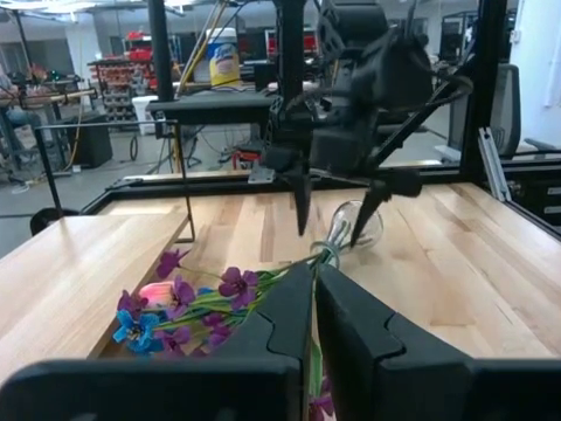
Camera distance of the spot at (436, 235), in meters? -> 0.602 meters.
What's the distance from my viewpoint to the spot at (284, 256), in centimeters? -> 58.4 centimeters.
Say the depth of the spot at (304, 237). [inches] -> 25.0 inches.
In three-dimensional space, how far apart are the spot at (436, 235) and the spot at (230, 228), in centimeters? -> 34.9 centimeters.
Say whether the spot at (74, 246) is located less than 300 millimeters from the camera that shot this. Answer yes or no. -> No.
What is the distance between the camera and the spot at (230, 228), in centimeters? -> 68.7 centimeters.
